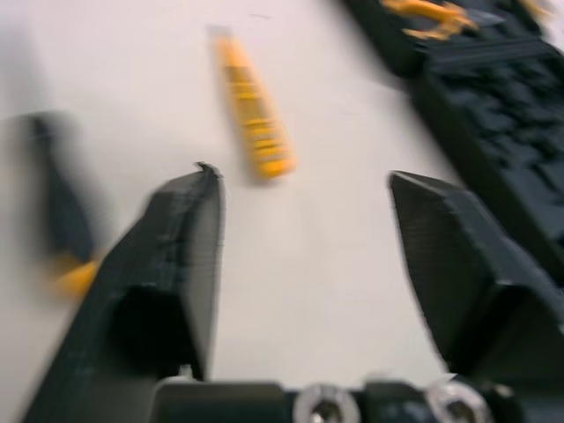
Out of the point at (x=500, y=103) and the point at (x=54, y=282), which is closer in?
Closer: the point at (x=54, y=282)
Estimate the distance that separates the point at (x=500, y=103) and the point at (x=486, y=106).
It comes to 21mm.
Report the depth value at the point at (x=486, y=106).
274mm or so.
